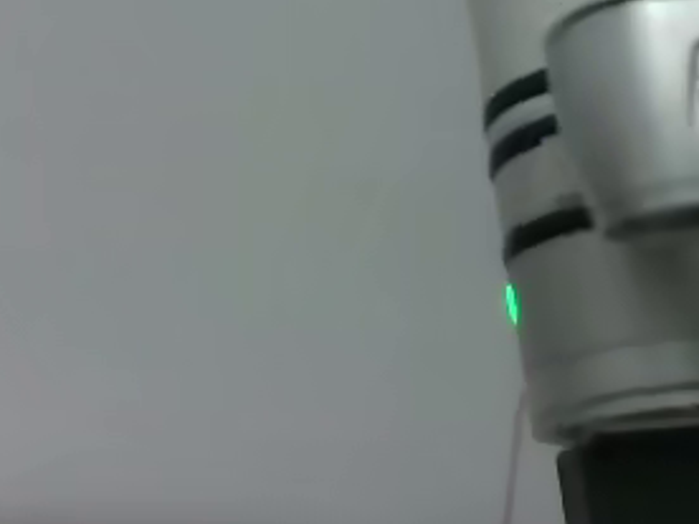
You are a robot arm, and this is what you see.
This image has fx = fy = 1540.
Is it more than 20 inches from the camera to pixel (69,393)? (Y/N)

Y

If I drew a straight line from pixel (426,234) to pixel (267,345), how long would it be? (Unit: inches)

4.0

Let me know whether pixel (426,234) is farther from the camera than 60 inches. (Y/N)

N

